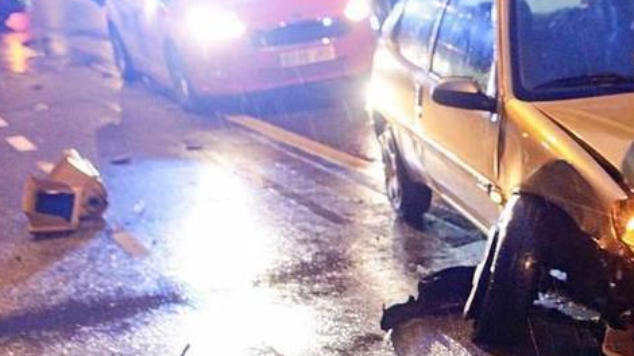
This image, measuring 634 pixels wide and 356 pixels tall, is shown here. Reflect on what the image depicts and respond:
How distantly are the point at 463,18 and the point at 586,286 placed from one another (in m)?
1.94

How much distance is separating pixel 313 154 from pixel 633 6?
4.20 meters

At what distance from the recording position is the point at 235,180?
8.47 meters

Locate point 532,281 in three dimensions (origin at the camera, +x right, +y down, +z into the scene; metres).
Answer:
(0.93, 0.45, 4.50)

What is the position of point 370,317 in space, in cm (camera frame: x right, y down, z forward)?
(27, 71, 533)

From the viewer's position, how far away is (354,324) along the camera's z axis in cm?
526

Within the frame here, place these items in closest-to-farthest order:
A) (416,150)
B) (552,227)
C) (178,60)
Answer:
(552,227)
(416,150)
(178,60)

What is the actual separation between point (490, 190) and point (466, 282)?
507mm

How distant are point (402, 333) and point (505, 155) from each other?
99 cm

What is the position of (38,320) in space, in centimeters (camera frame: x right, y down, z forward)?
(-148, 76, 579)

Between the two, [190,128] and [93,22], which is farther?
[93,22]

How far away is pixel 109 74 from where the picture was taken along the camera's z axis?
598 inches

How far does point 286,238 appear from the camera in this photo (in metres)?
6.82

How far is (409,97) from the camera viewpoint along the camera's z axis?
6264 mm

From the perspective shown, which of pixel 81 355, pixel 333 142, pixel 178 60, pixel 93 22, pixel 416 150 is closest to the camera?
pixel 81 355

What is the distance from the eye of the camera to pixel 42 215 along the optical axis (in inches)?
292

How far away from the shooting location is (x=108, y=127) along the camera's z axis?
11.2m

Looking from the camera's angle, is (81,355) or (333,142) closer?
(81,355)

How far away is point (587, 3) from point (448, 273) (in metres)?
1.57

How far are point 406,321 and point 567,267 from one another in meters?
1.00

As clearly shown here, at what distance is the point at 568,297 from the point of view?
4728 mm

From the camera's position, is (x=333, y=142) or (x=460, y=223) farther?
(x=333, y=142)

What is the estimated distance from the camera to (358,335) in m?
5.12
